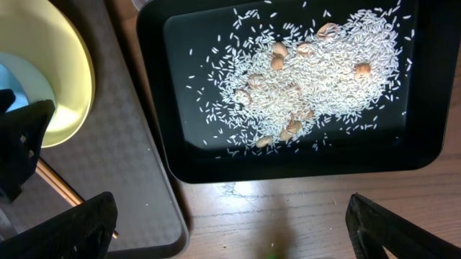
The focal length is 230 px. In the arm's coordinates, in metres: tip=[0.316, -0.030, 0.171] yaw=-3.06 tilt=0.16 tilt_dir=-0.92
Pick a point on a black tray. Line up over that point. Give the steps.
Black tray: pixel (181, 24)
Spot straight below the gripper: (242, 113)
Gap right in the image ~ -0.066 m
Gap up in the image ~ 0.094 m
Image right, in the arm's axes = (cos(yaw), sin(yaw)) = (cos(-3.06), sin(-3.06)) = (-0.997, -0.082)
Image up, in the arm's axes = (-sin(yaw), cos(yaw)) = (0.082, -0.997)
Move = gap right * image right + gap up * image up = -0.066 * (-0.997, -0.082) + 0.094 * (0.082, -0.997) = (0.074, -0.088) m
New position = tip + move = (0.316, -0.030) + (0.074, -0.088) = (0.390, -0.118) m
Distance to move = sqrt(0.074**2 + (-0.088)**2) = 0.115 m
Lined up to begin with (within 0.02 m)? 0.115 >= 0.02, so no
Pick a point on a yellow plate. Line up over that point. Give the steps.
Yellow plate: pixel (40, 38)
Spot straight below the gripper: (242, 113)
Gap right in the image ~ -0.229 m
Gap up in the image ~ 0.081 m
Image right, in the arm's axes = (cos(yaw), sin(yaw)) = (cos(-3.06), sin(-3.06)) = (-0.997, -0.082)
Image up, in the arm's axes = (-sin(yaw), cos(yaw)) = (0.082, -0.997)
Move = gap right * image right + gap up * image up = -0.229 * (-0.997, -0.082) + 0.081 * (0.082, -0.997) = (0.235, -0.062) m
New position = tip + move = (0.316, -0.030) + (0.235, -0.062) = (0.551, -0.092) m
Distance to move = sqrt(0.235**2 + (-0.062)**2) = 0.243 m
Lined up to begin with (within 0.02 m)? 0.243 >= 0.02, so no
